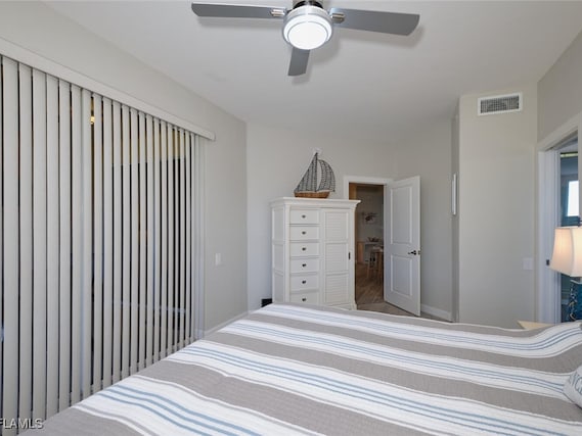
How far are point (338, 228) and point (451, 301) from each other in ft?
5.41

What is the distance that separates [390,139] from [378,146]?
0.21 m

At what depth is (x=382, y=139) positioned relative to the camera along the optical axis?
436 centimetres

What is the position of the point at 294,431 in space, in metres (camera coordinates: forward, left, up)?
(0.76, -0.01, -0.57)

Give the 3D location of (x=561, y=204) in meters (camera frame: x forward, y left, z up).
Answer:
(2.44, -2.39, 0.12)

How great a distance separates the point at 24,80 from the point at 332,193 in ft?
11.0

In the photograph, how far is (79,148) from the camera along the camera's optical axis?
190 centimetres

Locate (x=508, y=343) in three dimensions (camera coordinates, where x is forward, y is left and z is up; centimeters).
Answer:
(125, -98, -56)

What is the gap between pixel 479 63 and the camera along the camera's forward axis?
224 cm

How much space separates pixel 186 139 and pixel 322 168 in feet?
5.61

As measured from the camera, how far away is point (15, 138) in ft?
5.23

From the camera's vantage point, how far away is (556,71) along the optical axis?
2178 mm

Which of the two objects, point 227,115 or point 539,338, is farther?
point 227,115

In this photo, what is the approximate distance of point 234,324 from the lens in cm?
157

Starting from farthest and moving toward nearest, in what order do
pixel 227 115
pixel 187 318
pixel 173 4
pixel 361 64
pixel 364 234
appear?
pixel 364 234, pixel 227 115, pixel 187 318, pixel 361 64, pixel 173 4

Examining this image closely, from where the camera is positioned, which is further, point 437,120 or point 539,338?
point 437,120

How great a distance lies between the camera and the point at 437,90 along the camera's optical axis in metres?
2.69

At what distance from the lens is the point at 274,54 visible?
2.16 meters

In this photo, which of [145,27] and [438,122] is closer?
[145,27]

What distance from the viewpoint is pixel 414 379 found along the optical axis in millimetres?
993

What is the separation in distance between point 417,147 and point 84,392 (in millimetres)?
4382

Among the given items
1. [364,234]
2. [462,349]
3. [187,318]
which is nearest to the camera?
[462,349]

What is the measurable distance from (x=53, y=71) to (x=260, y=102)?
177 centimetres
